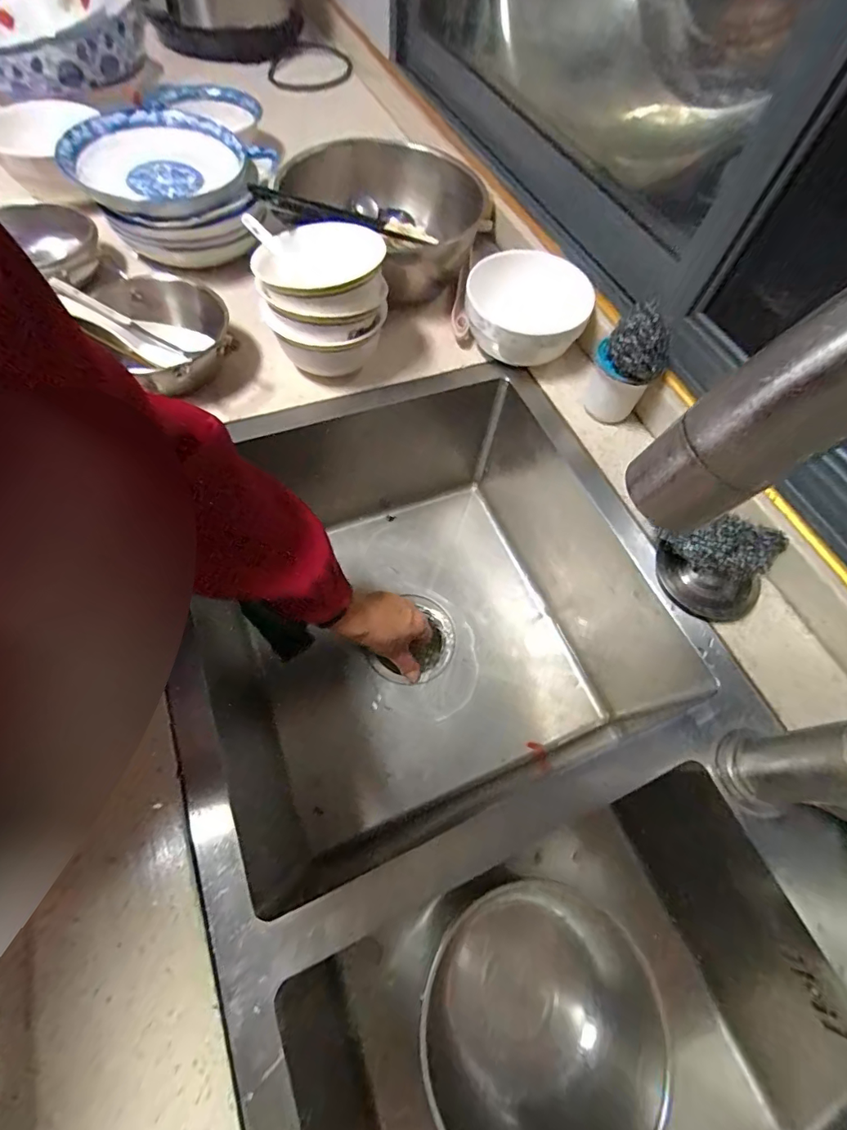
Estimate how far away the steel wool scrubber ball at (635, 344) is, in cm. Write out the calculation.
Edge pixels: (608, 369), (664, 320)
Real span ~ 6.6 cm
Apparent span = sqrt((664 - 608)**2 + (369 - 320)**2) = 74 px
Focal length ~ 460 px
Depth = focal length * real span / apparent span = 460 * 6.6 / 74 = 41.0 cm
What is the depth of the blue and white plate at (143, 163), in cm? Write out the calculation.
Edge pixels: (55, 161), (249, 161)
Real span ~ 21.4 cm
Apparent span = 249 - 55 = 194 px
Depth = focal length * real span / apparent span = 460 * 21.4 / 194 = 50.7 cm
